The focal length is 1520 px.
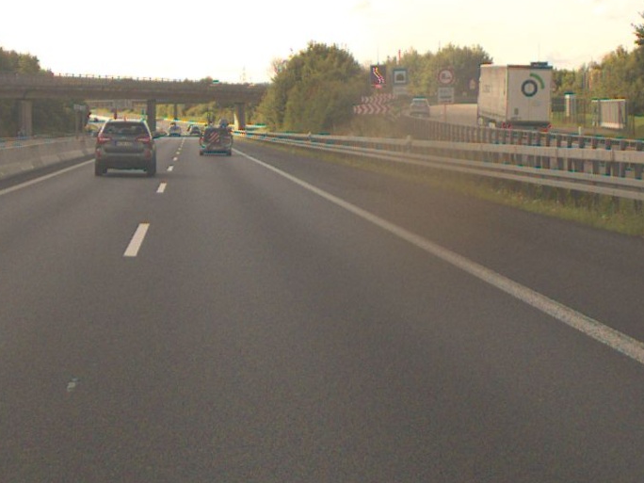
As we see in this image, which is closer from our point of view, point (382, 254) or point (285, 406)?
point (285, 406)

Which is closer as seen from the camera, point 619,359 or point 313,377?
point 313,377

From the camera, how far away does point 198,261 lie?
17.5 meters

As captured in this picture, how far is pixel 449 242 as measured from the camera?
67.7 feet

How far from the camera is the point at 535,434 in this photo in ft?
25.6

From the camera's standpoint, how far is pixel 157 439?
25.3 feet

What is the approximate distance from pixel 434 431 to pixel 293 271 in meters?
8.70

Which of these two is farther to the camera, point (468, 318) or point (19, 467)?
point (468, 318)

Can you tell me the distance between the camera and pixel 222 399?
8837 mm

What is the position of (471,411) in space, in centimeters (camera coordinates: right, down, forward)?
(82, 89, 846)

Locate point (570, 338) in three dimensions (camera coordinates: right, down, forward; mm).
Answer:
(1850, 685, 11563)

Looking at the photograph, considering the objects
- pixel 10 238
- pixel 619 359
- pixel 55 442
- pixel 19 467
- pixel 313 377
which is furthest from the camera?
pixel 10 238

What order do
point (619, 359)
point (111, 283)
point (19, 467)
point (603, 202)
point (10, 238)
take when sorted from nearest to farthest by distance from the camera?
point (19, 467), point (619, 359), point (111, 283), point (10, 238), point (603, 202)

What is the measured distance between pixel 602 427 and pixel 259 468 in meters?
2.05

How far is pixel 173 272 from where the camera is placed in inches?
629

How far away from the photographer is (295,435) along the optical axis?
25.7 ft

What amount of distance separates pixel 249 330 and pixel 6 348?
1995 mm

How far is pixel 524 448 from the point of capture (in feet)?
24.9

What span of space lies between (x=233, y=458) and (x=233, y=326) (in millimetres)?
4639

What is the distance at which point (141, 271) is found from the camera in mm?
16122

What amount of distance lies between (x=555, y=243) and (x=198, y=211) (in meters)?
8.80

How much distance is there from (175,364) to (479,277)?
21.4ft

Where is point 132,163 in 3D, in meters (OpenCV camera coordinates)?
(-5.68, -2.23, 45.22)
